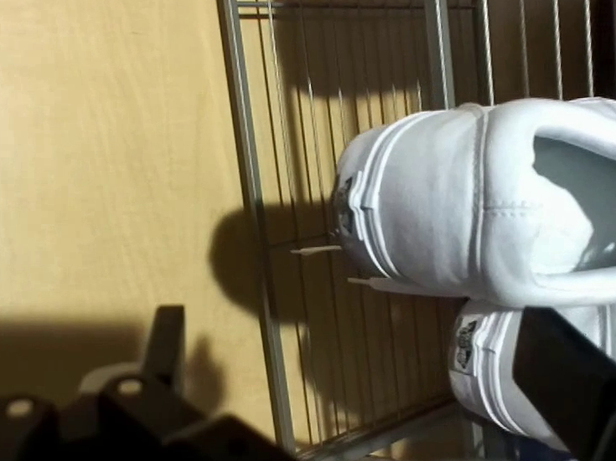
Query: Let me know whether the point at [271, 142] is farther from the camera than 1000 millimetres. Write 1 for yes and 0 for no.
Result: 0
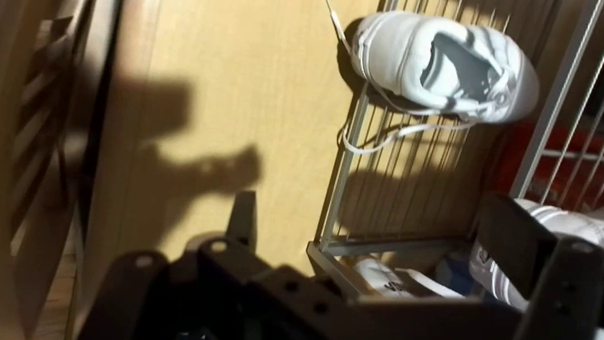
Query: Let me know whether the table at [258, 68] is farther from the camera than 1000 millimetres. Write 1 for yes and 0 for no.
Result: 0
